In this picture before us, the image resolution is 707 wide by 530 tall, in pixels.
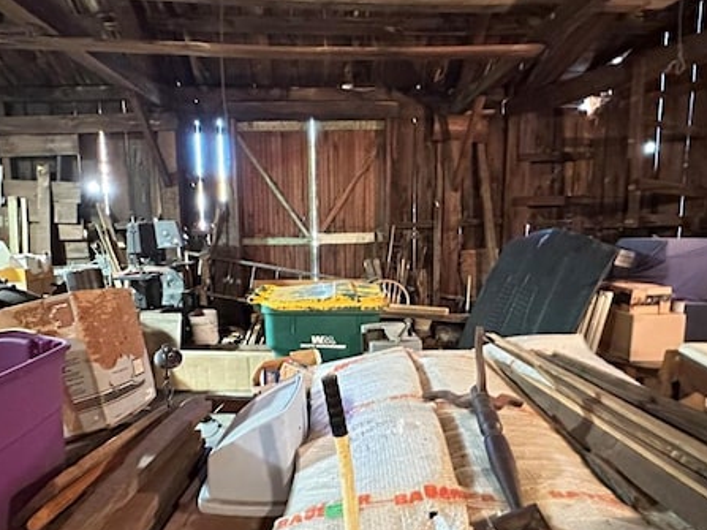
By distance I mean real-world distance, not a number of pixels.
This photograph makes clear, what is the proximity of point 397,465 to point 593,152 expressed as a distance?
19.4 feet

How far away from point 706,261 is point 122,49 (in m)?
4.19

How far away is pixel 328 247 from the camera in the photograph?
19.3 ft

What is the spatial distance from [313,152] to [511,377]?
4511mm

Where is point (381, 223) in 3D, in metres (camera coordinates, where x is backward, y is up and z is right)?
(-5.86, 0.49, 0.34)

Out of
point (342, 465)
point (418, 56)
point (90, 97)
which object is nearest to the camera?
point (342, 465)

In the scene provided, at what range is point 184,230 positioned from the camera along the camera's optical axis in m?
5.61

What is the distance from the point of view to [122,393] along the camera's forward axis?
1.67 meters

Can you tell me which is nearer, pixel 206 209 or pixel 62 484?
pixel 62 484

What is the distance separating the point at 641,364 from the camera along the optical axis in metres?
2.98

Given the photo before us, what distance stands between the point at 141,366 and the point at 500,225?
4.97 metres

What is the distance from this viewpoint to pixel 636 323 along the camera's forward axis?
9.68ft

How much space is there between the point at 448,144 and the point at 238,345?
3.38m

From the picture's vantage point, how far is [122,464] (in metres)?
1.27

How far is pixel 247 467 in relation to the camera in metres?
1.20

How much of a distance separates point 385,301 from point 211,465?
2325 millimetres

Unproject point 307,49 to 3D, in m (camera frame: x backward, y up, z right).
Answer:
(-3.49, 1.54, -0.34)

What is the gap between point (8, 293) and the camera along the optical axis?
6.41 feet

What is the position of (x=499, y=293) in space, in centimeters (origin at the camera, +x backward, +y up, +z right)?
(-325, -20, 97)

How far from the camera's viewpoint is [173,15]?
4.27 m

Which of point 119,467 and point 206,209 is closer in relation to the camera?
point 119,467

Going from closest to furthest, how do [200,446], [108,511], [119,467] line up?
[108,511] → [119,467] → [200,446]

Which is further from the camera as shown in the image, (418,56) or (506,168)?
(506,168)
